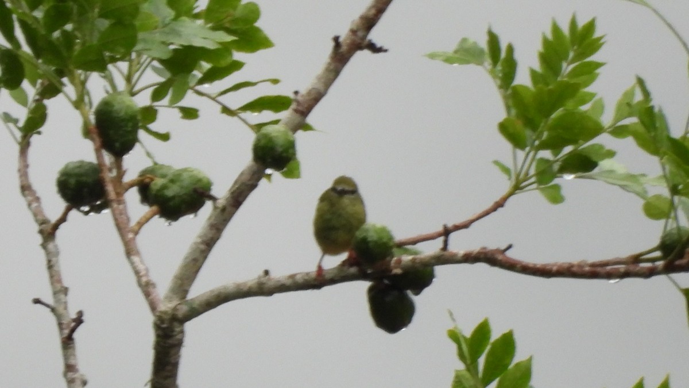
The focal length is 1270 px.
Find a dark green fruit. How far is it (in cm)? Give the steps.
Location: (117, 123)
Edge pixels: (116, 92), (119, 156)
Span in pixels = sqrt((119 - 116)**2 + (156 - 92)**2) = 64 px
Actual span ~ 5.8 cm
Distance = focal length * actual span / span in pixels = 1270 * 5.8 / 64 = 115.1 cm
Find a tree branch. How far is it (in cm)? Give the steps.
Location: (124, 225)
Edge pixels: (92, 126), (154, 312)
Span in pixels = sqrt((154 - 92)**2 + (312 - 126)**2) = 196 px
Actual span ~ 17.8 cm
Distance = focal length * actual span / span in pixels = 1270 * 17.8 / 196 = 115.3 cm
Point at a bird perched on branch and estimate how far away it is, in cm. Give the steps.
Location: (337, 218)
Edge pixels: (321, 275), (348, 177)
Span in pixels = sqrt((348 - 321)**2 + (275 - 177)**2) = 102 px
Actual span ~ 9.0 cm
Distance = focal length * actual span / span in pixels = 1270 * 9.0 / 102 = 112.1 cm
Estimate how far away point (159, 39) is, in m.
1.184
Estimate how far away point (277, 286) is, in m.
1.079
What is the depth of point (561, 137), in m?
1.077
